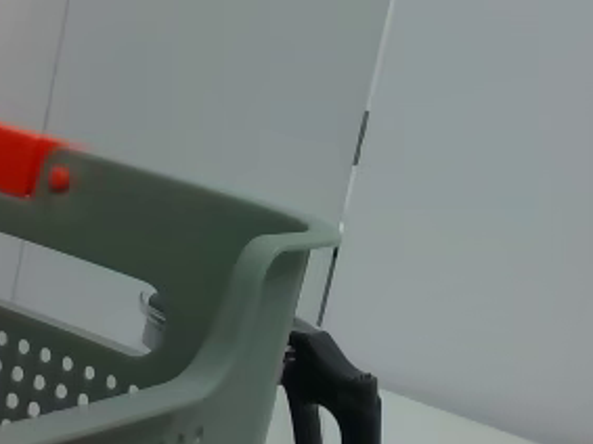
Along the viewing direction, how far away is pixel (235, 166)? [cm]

83.2 centimeters from the camera.

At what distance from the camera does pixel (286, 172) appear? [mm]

Its depth is about 895 millimeters.

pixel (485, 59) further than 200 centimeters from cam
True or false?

false

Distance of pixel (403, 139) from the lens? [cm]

Maybe 97.9 centimeters.

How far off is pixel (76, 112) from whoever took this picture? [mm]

Estimated at 673 millimeters.

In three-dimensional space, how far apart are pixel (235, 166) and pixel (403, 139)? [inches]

roughly 7.6 inches

